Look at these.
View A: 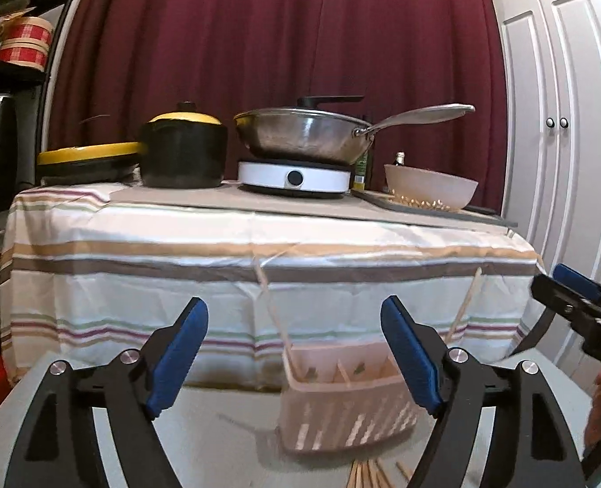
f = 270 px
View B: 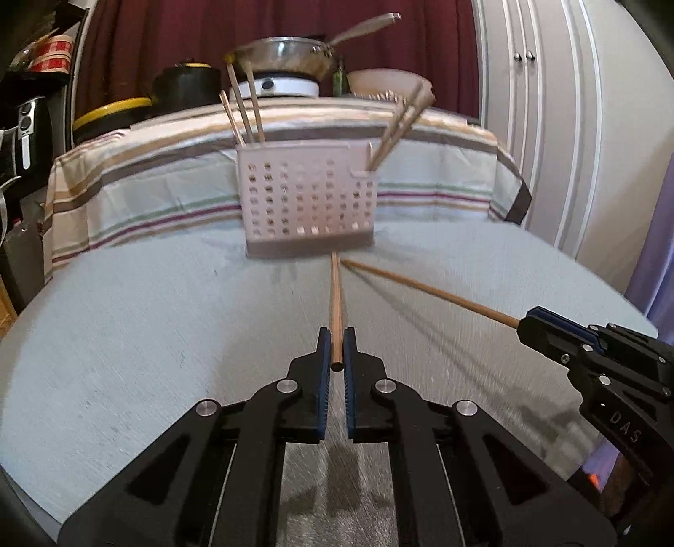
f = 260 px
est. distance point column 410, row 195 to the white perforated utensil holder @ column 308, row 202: 32 cm.
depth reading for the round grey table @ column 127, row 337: 18 cm.
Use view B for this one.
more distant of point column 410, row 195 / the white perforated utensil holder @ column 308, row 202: Point column 410, row 195.
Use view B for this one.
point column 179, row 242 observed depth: 37 cm.
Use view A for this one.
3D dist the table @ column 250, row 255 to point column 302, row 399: 23 cm.
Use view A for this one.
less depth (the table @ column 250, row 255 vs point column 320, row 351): Point column 320, row 351.
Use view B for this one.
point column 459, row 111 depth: 81 cm.
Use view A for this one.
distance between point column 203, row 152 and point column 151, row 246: 26 cm.
